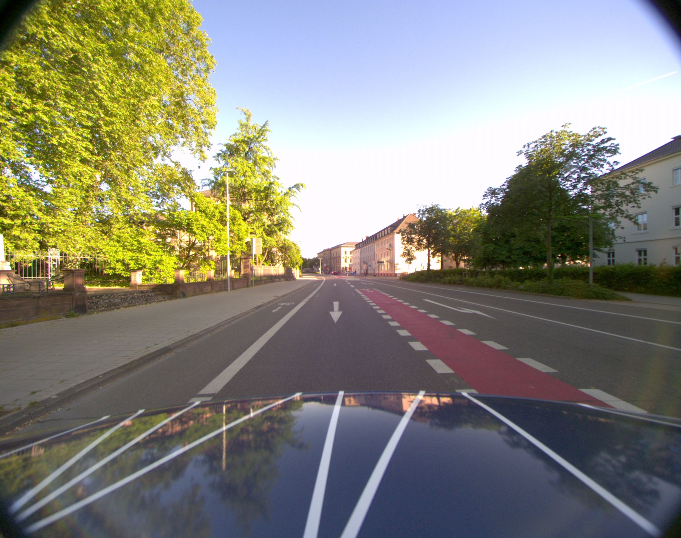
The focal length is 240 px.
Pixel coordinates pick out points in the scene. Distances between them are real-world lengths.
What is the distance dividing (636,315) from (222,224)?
22060 mm

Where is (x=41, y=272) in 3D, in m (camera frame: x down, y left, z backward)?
(0.03, 37.02, -29.47)

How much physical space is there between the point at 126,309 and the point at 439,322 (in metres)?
11.5

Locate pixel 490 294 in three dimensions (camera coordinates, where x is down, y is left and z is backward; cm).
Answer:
(153, -1001, -1608)

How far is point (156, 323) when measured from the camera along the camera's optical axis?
733cm

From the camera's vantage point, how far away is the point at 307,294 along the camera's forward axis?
17.2 m

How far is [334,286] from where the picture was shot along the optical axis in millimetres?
25722

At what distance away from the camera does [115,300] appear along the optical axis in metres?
9.85

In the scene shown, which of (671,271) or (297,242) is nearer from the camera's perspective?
(671,271)

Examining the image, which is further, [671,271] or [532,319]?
[671,271]

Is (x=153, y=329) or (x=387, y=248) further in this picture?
(x=387, y=248)

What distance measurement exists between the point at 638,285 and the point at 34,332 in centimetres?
2748

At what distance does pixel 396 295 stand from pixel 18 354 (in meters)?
14.5

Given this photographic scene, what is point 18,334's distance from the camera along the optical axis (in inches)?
233

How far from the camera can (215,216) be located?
16.5m

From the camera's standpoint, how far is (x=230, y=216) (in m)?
17.5

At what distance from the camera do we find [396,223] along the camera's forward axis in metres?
70.8

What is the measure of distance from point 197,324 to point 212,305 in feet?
13.4

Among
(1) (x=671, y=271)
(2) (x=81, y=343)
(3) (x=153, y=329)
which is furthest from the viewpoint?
(1) (x=671, y=271)

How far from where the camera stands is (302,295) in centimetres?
1698

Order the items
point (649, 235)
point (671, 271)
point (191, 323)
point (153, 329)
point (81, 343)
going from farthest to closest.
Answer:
point (649, 235)
point (671, 271)
point (191, 323)
point (153, 329)
point (81, 343)

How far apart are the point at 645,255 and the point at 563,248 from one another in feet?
29.9

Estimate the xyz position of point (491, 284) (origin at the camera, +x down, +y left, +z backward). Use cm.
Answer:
(106, -1224, -1950)
